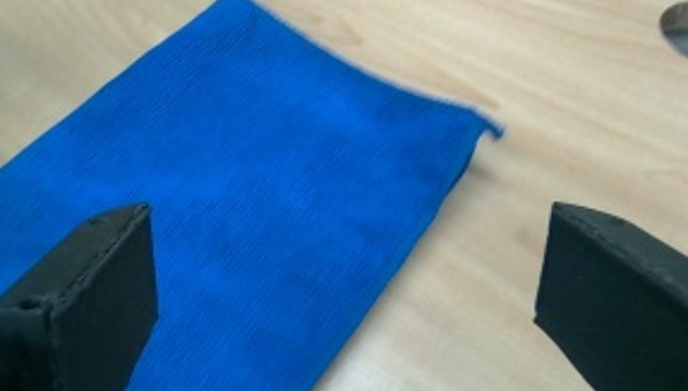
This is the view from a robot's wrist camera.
Q1. What is the distance between the camera and the cloth @ 240,236, in centimetres? Reply in plain English.
A1. 19 centimeters, roughly.

Q2. What is the distance between the camera and point 82,190, in centimetres? Reply in plain English.
A2. 20 centimeters, roughly.

Q3. What is the distance between the camera and point 58,188, in centimetres? Reply in plain English.
A3. 20 centimeters, roughly.

Q4. What is the distance between the camera and point 286,145, in centimetres? Reply in plain English.
A4. 22 centimeters, roughly.

Q5. What is the distance between the camera and point 238,116, in centimetres? Reply in plain English.
A5. 22 centimeters, roughly.

Q6. What is the distance between the camera and point 159,164, in centimetres? Reply in plain English.
A6. 21 centimeters, roughly.

Q7. Depth to point 538,188, please. Use centimetres. Reply in plain English.
A7. About 21 centimeters.

